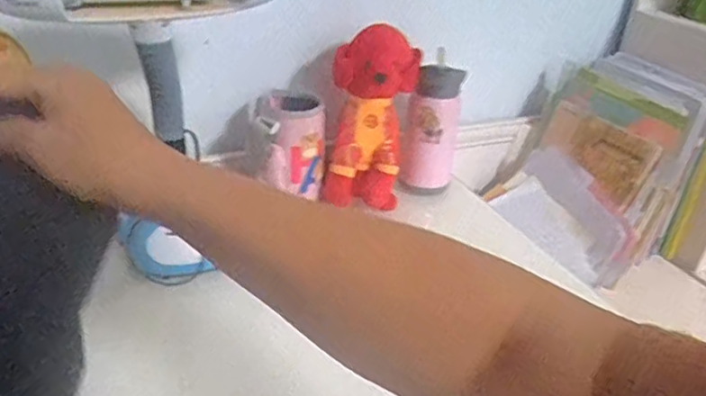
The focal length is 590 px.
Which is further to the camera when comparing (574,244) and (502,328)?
(574,244)

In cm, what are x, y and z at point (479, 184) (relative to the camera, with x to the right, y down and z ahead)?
(22.9, -2.5, 106.3)

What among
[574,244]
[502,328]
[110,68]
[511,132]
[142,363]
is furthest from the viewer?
[511,132]

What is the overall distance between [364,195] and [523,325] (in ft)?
1.825

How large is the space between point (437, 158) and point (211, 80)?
0.345m

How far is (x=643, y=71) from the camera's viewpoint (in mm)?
974

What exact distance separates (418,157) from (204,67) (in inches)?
12.99

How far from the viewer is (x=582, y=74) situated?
95.3 centimetres

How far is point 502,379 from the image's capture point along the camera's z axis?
299 millimetres

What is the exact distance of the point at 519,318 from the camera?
0.297 metres

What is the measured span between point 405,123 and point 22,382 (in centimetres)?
59.2

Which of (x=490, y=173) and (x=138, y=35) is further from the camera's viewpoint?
(x=490, y=173)

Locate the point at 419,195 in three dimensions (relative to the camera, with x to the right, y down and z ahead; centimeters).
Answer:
(10.2, -0.3, 90.9)

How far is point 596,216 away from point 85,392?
717mm

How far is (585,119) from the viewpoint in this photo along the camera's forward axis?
946 mm

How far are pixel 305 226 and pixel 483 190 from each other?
2.563 ft

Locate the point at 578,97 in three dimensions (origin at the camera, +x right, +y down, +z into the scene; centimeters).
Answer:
(36.7, -16.3, 95.7)

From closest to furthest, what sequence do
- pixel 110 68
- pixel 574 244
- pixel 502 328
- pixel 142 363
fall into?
1. pixel 502 328
2. pixel 142 363
3. pixel 110 68
4. pixel 574 244

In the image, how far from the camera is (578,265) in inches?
34.91

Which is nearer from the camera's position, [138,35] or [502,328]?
[502,328]

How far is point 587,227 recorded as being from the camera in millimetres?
881

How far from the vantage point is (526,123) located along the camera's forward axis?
3.432 ft

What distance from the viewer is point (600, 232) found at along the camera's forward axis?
86.8 centimetres
